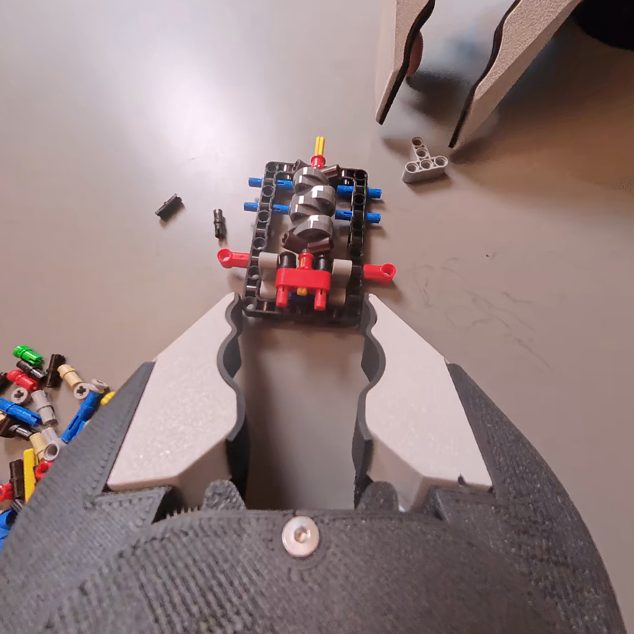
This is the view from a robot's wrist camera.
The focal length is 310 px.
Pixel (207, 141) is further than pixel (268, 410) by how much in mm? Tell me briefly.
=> It's 47 millimetres farther away.
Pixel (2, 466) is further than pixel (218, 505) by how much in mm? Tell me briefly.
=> It's 77 millimetres farther away.
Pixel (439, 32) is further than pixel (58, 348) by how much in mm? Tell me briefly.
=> It's 65 millimetres farther away.
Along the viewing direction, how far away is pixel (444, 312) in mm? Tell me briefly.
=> Estimated at 156 millimetres.
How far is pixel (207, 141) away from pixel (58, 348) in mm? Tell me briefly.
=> Approximately 144 millimetres.
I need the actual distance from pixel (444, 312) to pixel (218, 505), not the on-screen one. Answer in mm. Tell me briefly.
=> Looks like 134 millimetres.
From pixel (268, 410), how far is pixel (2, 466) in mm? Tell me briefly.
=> Around 123 millimetres.
